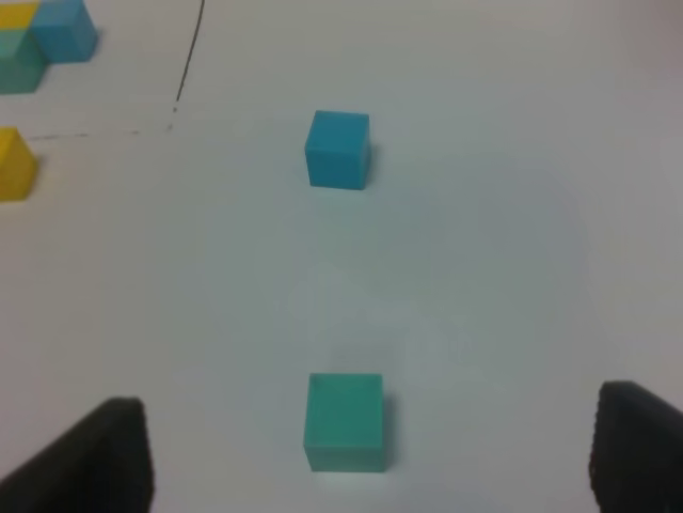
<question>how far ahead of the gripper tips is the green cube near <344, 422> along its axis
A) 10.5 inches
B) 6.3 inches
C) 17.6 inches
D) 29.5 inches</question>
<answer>B) 6.3 inches</answer>
